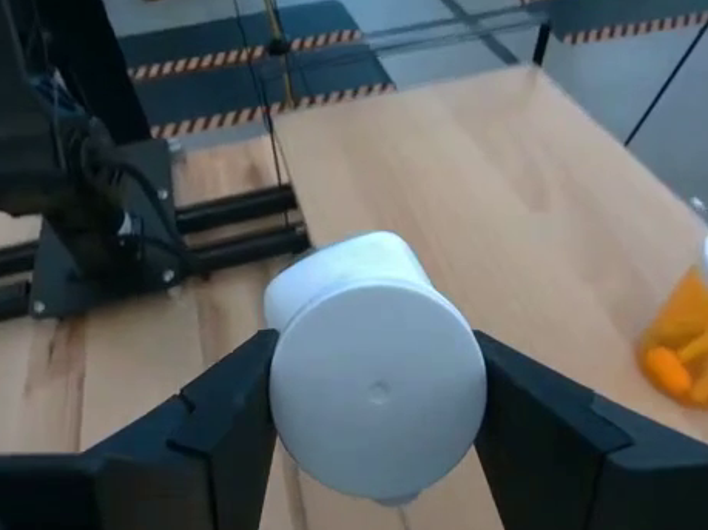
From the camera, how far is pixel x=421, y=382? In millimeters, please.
approx. 90 mm
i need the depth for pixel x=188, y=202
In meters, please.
approx. 0.502 m
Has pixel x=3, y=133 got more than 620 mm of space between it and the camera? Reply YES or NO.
NO
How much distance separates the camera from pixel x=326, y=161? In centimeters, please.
approx. 31.3 cm
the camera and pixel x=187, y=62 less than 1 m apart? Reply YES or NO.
NO
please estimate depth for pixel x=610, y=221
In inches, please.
approx. 10.6 in
